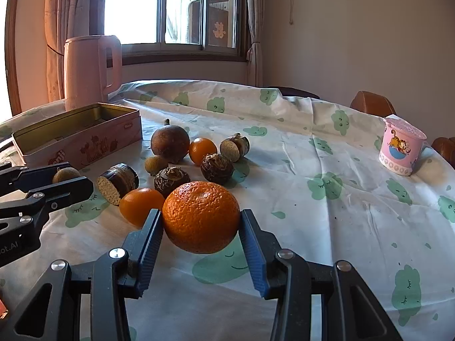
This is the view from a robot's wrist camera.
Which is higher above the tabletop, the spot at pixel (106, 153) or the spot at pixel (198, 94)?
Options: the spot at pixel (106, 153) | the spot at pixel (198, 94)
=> the spot at pixel (198, 94)
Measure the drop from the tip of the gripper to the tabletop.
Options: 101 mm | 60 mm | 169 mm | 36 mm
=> 36 mm
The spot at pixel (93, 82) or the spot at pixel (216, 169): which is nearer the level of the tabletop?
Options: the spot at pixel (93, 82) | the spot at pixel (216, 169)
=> the spot at pixel (216, 169)
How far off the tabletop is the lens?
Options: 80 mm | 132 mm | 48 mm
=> 132 mm
